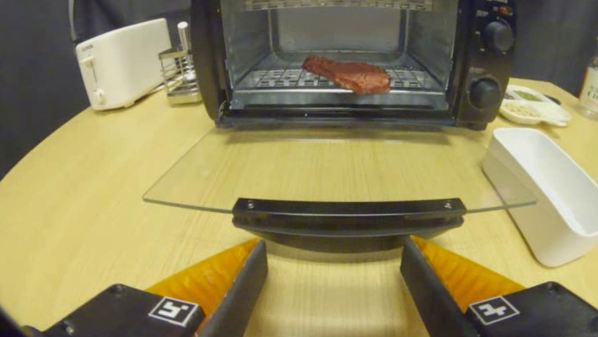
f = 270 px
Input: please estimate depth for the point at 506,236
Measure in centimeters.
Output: 15.6
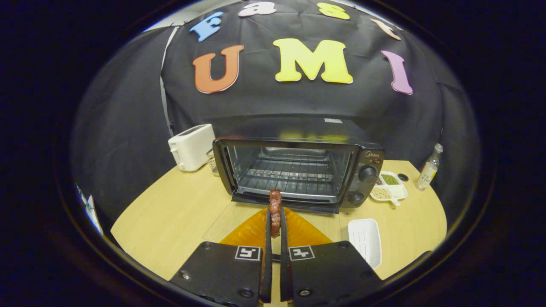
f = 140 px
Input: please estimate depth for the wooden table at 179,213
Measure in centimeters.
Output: 29.0
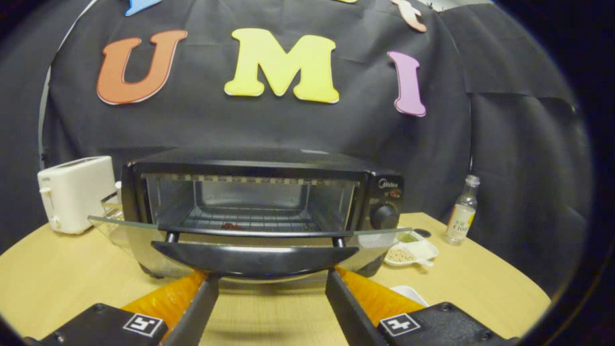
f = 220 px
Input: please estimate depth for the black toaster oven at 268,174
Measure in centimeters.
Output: 21.9
